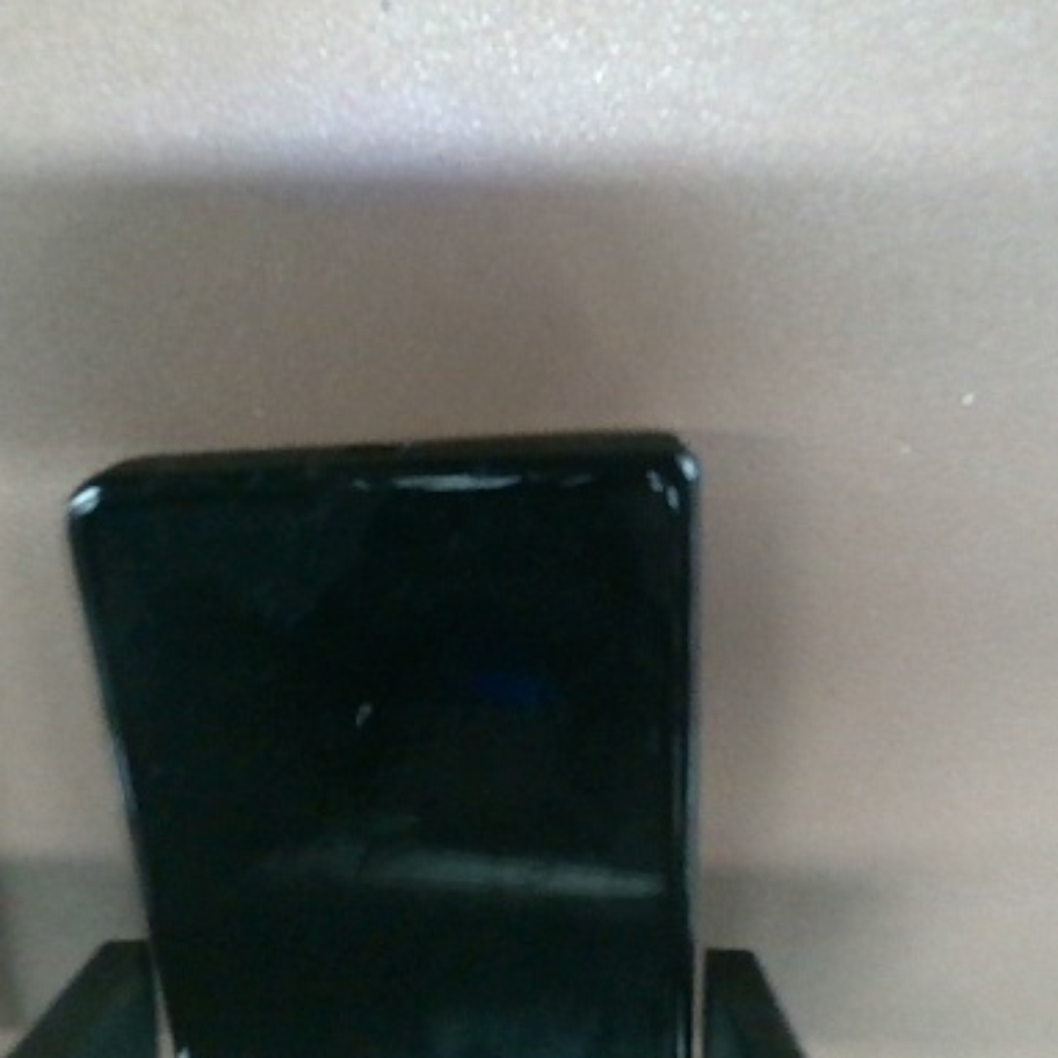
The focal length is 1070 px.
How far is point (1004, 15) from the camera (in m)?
0.11
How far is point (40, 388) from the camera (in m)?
0.12
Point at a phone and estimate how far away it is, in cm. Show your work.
Position in the image: (396, 672)
Edges: (140, 855), (690, 838)
Span in pixels = sqrt((690 - 140)^2 + (855 - 838)^2) = 550 px
Real span ≈ 6.6 cm
Depth = focal length * real span / span in pixels = 1070 * 6.6 / 550 = 12.8 cm
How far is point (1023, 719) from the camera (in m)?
0.14
